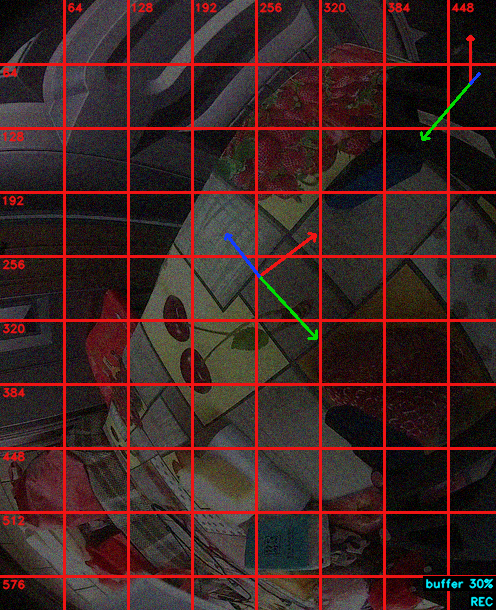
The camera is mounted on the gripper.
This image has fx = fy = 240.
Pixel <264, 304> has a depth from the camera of 13.8 centimeters.
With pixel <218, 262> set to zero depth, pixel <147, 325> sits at 6.6 centimeters.
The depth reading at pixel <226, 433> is 15.7 centimeters.
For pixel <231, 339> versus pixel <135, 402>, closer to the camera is pixel <231, 339>.
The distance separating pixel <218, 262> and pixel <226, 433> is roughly 12.3 centimeters.
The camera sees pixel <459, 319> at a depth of 8.0 centimeters.
